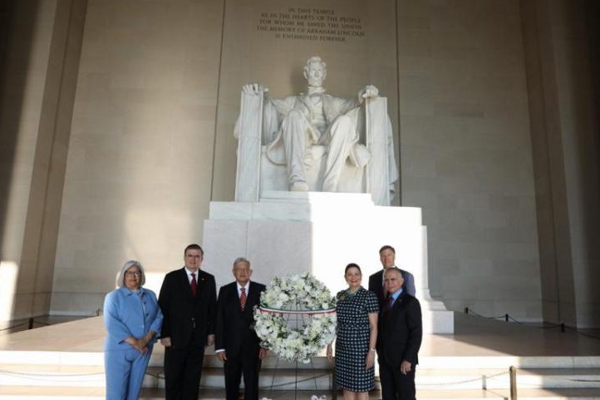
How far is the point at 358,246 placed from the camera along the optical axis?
573 centimetres

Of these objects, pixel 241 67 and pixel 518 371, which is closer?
pixel 518 371

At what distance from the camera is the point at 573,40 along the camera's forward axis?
9.04m

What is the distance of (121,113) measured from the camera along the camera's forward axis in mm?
9407

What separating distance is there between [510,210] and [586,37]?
152 inches

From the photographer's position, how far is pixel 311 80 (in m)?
7.32

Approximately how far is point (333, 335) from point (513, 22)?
10.1 m

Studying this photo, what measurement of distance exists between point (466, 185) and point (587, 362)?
5.61 meters

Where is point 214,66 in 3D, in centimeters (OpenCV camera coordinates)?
(-187, -292, 982)

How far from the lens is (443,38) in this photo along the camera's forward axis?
33.2 feet

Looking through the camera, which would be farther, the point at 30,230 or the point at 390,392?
the point at 30,230

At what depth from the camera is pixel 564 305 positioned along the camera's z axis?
8.17m

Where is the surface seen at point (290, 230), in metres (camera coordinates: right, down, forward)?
(-0.12, 0.41, 5.74)

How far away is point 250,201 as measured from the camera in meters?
6.22

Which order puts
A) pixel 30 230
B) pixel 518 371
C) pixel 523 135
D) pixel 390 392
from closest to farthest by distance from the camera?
pixel 390 392 → pixel 518 371 → pixel 30 230 → pixel 523 135

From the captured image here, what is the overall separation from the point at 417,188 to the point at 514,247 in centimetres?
241

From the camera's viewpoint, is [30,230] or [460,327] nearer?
[460,327]

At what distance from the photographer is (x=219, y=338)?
10.1ft

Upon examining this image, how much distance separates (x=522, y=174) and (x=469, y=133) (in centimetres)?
145

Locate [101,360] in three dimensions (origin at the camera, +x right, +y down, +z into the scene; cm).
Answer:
(-189, 154, 413)

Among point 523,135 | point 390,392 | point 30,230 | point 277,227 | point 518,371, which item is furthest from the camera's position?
point 523,135

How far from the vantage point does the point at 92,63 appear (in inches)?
377

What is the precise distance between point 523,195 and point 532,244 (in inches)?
42.4
